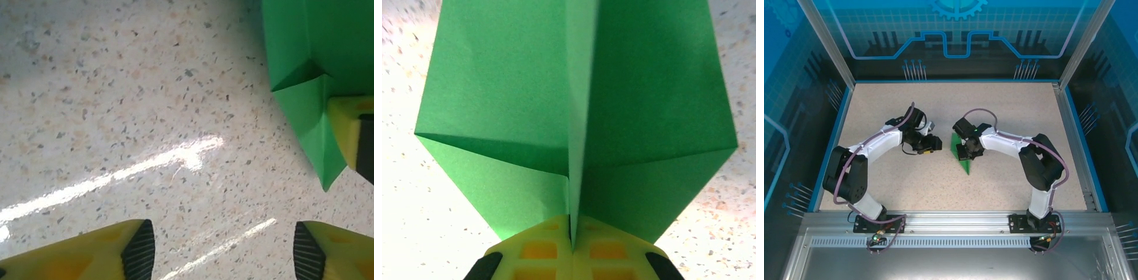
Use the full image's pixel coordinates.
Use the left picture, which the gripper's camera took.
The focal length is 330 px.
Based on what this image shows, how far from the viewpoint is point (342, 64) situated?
164 mm

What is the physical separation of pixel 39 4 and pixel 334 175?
0.204 meters

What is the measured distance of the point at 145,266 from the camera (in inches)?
3.75

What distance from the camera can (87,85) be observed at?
0.484 ft

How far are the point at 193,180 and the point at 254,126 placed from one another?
50 mm

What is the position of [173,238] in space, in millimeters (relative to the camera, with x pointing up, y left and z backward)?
(-58, 8, -200)

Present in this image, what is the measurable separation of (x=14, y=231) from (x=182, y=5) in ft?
0.420

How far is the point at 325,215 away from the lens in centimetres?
27.2

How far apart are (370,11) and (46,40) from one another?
142 mm

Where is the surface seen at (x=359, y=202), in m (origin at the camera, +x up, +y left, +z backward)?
(-0.058, -0.159, -0.293)

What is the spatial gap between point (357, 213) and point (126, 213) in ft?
0.745

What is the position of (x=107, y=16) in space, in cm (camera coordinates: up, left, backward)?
(5.3, 3.4, -14.1)

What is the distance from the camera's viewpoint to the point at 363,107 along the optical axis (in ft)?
0.509

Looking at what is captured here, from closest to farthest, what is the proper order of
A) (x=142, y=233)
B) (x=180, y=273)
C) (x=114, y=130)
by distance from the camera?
(x=142, y=233) → (x=114, y=130) → (x=180, y=273)

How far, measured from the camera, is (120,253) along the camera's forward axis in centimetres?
7.5

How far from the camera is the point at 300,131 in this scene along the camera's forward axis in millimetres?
185

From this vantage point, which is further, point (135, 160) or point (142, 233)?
point (135, 160)

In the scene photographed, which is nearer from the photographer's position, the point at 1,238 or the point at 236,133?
the point at 1,238

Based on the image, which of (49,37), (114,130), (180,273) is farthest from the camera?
(180,273)

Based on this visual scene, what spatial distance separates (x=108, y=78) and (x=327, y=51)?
0.112 m

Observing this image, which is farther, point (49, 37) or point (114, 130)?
point (114, 130)

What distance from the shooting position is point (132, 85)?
15.6cm

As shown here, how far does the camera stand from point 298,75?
0.550 feet
